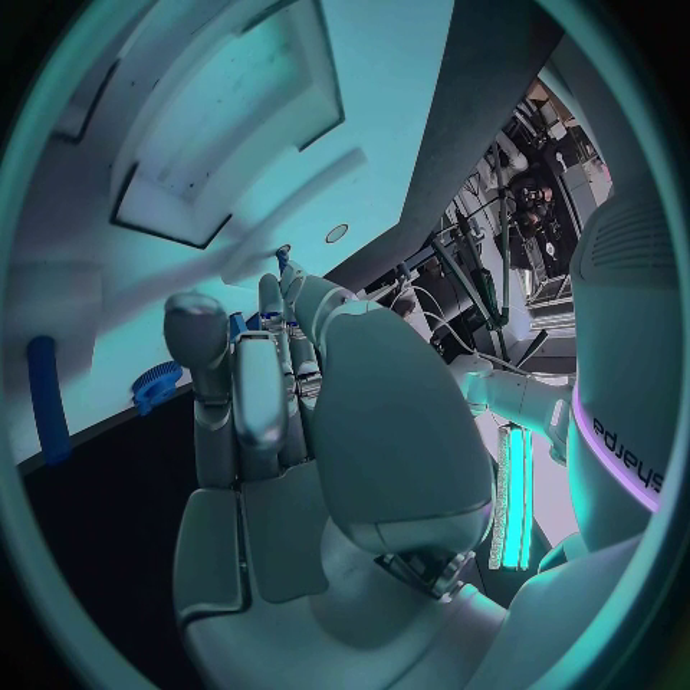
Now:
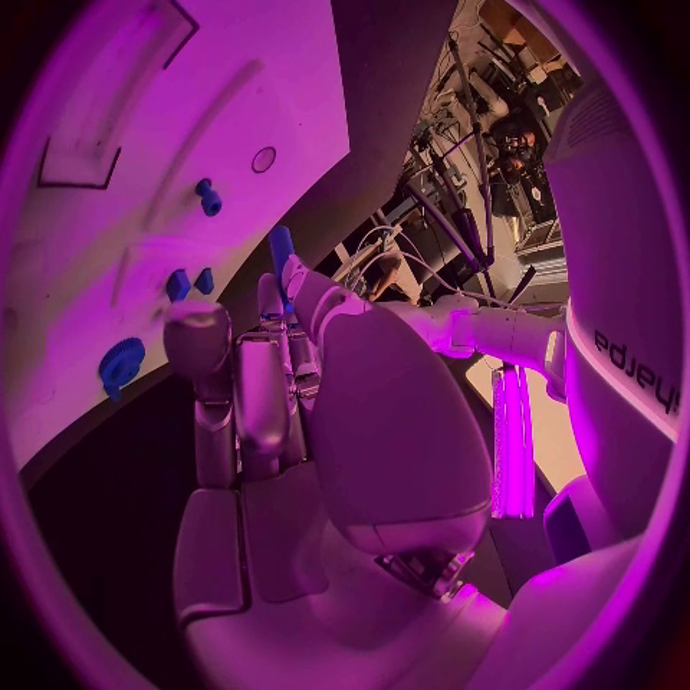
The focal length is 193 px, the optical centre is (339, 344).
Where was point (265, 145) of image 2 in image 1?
[341, 223]
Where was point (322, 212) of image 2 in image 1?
[361, 266]
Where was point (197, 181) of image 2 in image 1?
[280, 246]
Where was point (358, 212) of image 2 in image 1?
[387, 264]
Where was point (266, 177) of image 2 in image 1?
[333, 246]
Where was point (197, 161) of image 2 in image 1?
[286, 230]
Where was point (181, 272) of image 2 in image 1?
[239, 315]
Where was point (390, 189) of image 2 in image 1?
[418, 245]
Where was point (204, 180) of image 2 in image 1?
[286, 245]
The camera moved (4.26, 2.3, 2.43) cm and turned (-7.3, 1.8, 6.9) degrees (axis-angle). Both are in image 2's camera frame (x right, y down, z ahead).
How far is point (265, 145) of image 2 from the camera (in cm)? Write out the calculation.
In image 1: (341, 223)
Lens distortion: too large to triangulate
Depth by eye ≈ 11.1 cm
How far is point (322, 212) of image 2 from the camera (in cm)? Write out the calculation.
In image 1: (361, 266)
Lens distortion: too large to triangulate
Depth by eye ≈ 31.1 cm
